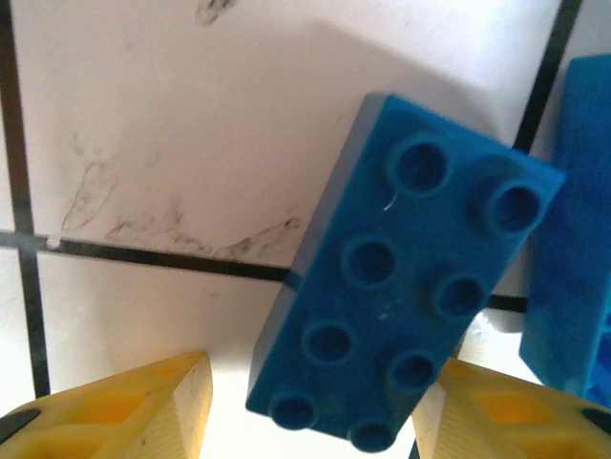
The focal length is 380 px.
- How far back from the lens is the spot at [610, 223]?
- The camera is 6.1 cm from the spot at [610, 223].
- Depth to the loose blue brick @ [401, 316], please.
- It's 6.7 cm away.
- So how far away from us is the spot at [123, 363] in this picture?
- It's 9.2 cm away.
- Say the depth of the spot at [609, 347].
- Close to 7.0 cm.
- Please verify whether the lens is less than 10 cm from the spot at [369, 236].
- Yes
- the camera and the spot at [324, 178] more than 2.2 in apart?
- Yes
